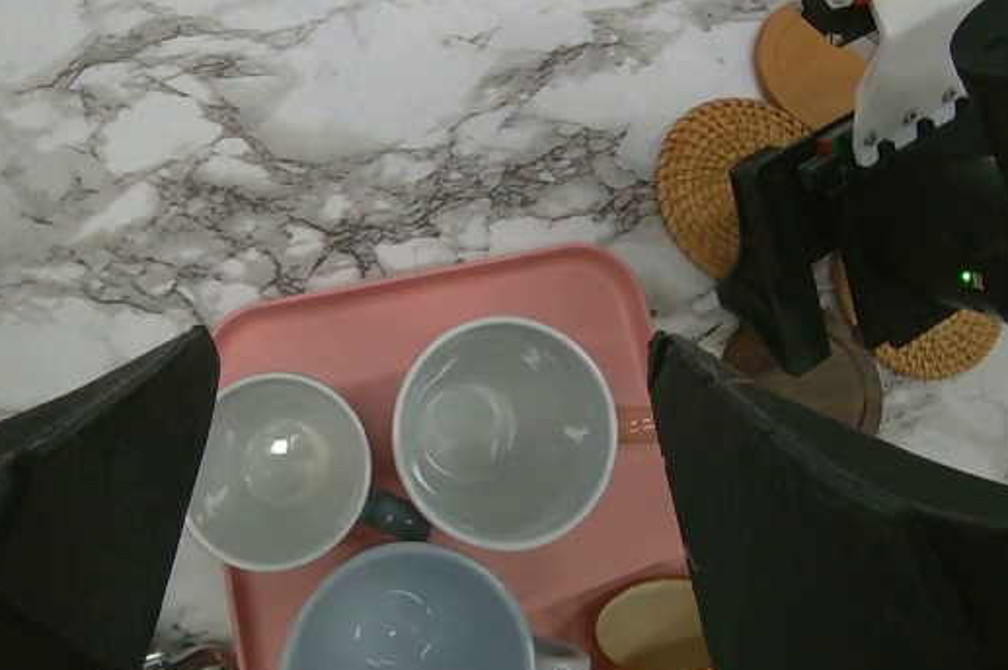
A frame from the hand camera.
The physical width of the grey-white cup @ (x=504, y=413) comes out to 8.0cm.
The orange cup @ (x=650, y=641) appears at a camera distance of 33.1cm.
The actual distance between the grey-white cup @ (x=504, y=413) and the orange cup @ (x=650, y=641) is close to 11.9cm.
